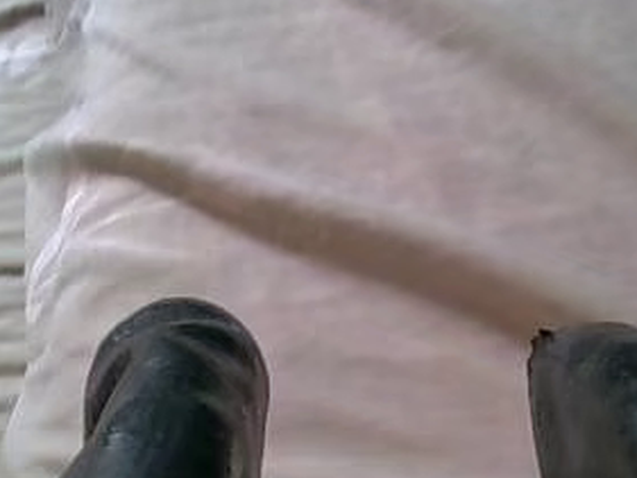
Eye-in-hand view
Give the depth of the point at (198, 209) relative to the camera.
Approximately 27.8 centimetres
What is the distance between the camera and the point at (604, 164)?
Approximately 26.2 centimetres
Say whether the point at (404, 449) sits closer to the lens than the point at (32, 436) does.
Yes
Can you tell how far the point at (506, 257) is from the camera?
Approximately 24.2 centimetres
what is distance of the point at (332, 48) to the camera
Approximately 32.5 centimetres
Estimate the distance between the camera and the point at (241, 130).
Approximately 30.0 centimetres
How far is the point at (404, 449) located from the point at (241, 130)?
Approximately 13.6 centimetres
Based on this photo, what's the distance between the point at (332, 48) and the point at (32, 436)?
Approximately 16.6 centimetres
